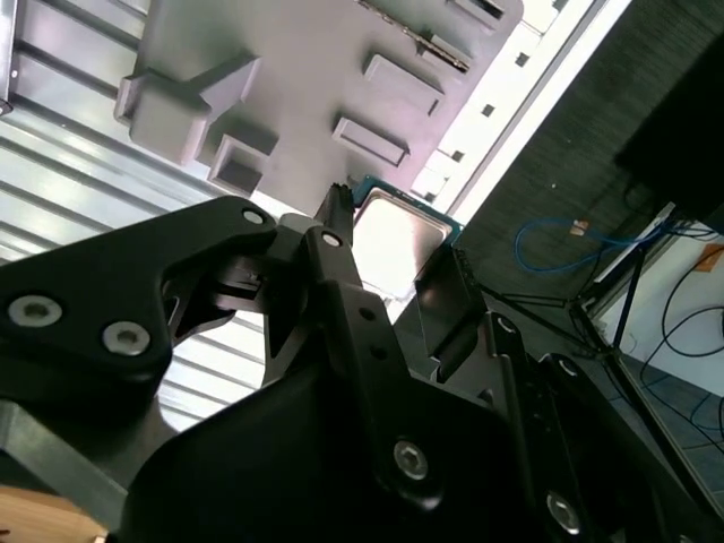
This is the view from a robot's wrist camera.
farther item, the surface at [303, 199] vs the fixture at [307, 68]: The surface at [303, 199].
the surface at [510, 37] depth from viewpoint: 0.31 m.
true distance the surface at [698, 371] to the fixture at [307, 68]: 1.69 m.
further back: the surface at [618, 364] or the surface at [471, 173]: The surface at [618, 364].
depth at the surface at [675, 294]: 1.28 m.
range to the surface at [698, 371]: 1.46 m.
